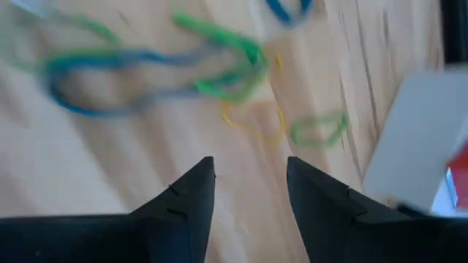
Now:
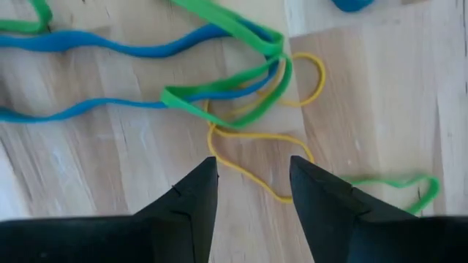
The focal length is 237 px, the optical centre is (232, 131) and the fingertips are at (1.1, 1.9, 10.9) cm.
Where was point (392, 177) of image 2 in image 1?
[323, 117]
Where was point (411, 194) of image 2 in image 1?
[334, 127]
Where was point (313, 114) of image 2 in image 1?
[277, 86]
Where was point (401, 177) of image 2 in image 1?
[327, 116]
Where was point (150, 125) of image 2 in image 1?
[183, 108]
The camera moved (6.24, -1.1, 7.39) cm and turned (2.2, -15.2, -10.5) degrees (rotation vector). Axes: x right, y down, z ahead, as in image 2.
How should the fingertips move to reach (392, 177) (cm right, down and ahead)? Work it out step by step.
In image 1: (323, 117)
Lens distortion: small
Without the rotation = (323, 117) rotated by (-2.2, 15.2, 10.5) degrees = (405, 150)
Shift in y = 150 - 177 = -27 px
Pixels from centre = 150 - 131 = 19 px
Depth = (focal length * move down - pixels from centre * move ahead) / shift = (237 * (-1.1) - 19 * 7.39) / (-27) = (-260.7 - 140.41) / (-27) = -401.11 / (-27) = 14.9 cm
Right of the camera = (x - centre x) * depth / focal length = (392 - 232) * 14.9 / 237 = 10.1 cm
Down from the camera = (y - centre y) * depth / focal length = (177 - 131) * 14.9 / 237 = 2.9 cm
Offset = (right, down, depth) - fingertips = (10.1, 2.9, 14.9) - (1.1, 1.9, 10.9) = (9.0, 1.0, 4.0) cm
Would the fingertips close on that exact spot? no
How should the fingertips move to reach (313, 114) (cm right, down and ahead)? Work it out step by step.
In image 1: (277, 86)
Lens distortion: small
Without the rotation = (277, 86) rotated by (-2.2, 15.2, 10.5) degrees = (354, 107)
Shift in x = 354 - 313 = 41 px
Pixels from centre = 354 - 232 = 122 px
Depth = (focal length * move right - pixels from centre * move ahead) / shift = (237 * 6.24 - 122 * 7.39) / 41 = (1478.88 - 901.58) / 41 = 577.3 / 41 = 14.1 cm
Right of the camera = (x - centre x) * depth / focal length = (313 - 232) * 14.1 / 237 = 4.8 cm
Down from the camera = (y - centre y) * depth / focal length = (114 - 131) * 14.1 / 237 = -1.0 cm
Offset = (right, down, depth) - fingertips = (4.8, -1.0, 14.1) - (1.1, 1.9, 10.9) = (3.7, -2.9, 3.2) cm
Would the fingertips close on that exact spot? no
